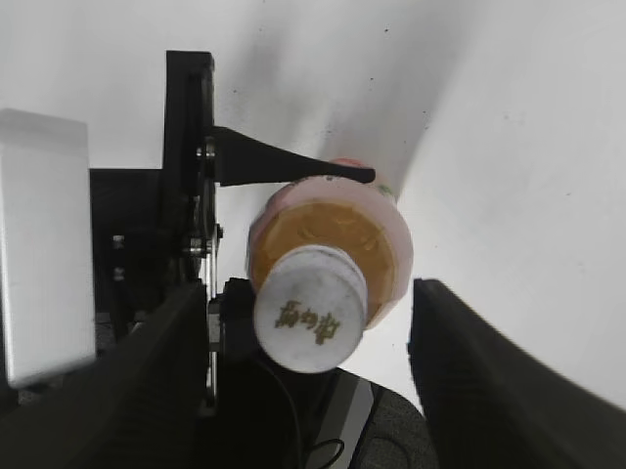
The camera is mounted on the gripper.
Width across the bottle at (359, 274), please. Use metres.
Side to side, the width of the bottle at (359, 274) is about 0.059 metres.
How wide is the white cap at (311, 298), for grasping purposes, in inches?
The white cap at (311, 298) measures 1.1 inches across.
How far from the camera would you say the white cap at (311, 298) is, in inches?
Relative to the camera, the white cap at (311, 298) sits at a depth of 4.8 inches.
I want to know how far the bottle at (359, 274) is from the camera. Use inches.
The bottle at (359, 274) appears at a camera distance of 5.2 inches.
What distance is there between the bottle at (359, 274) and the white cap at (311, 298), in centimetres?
Taking depth into account, the bottle at (359, 274) and the white cap at (311, 298) are 1.6 centimetres apart.
